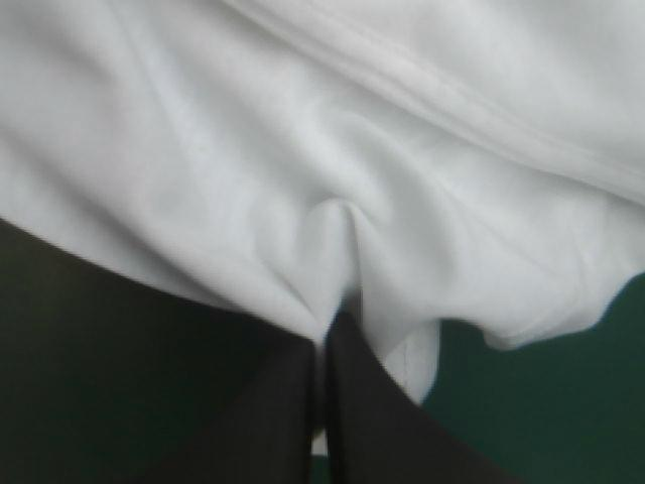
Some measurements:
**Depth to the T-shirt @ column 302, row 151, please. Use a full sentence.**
Measured from the camera, the T-shirt @ column 302, row 151 is 11.7 cm away.

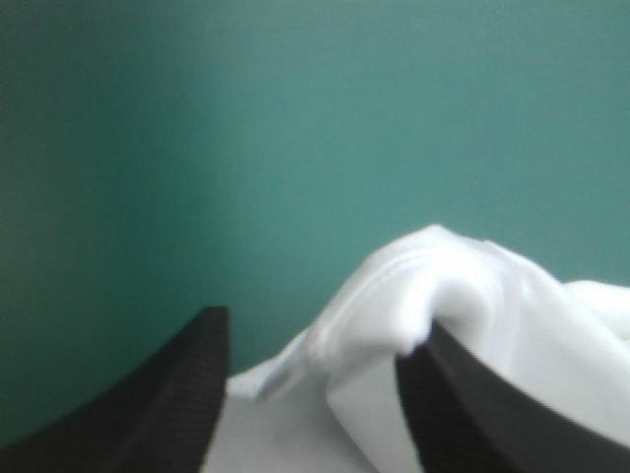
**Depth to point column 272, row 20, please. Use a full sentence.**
Measured from the camera, point column 272, row 20 is 23.7 cm away.

